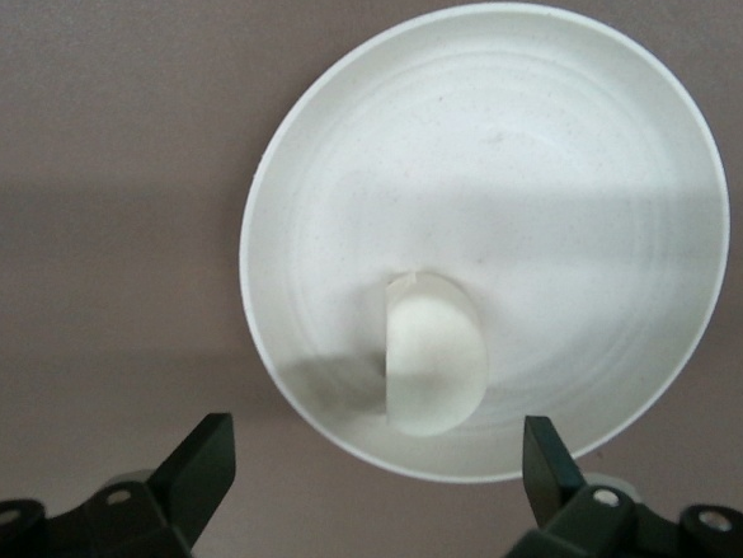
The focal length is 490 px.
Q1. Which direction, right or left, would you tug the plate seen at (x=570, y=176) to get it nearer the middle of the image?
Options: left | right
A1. left

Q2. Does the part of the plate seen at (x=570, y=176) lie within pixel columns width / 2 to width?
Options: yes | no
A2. yes

